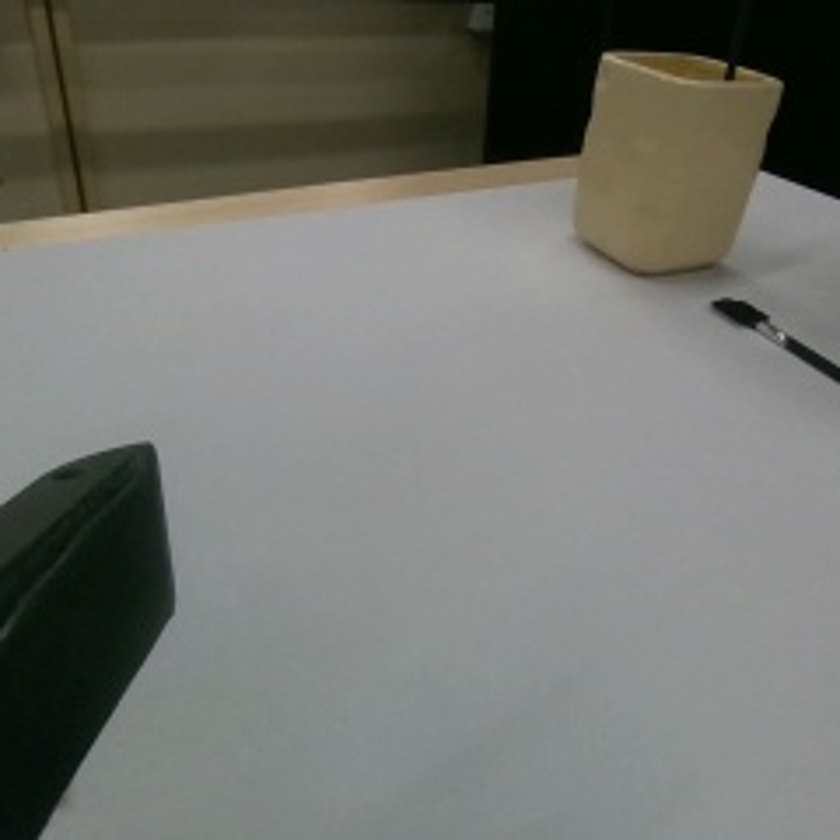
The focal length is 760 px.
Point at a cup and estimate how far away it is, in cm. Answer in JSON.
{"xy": [680, 124], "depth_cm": 40.0}
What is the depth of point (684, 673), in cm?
21.7
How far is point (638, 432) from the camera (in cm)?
31.6
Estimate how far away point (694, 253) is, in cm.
45.3
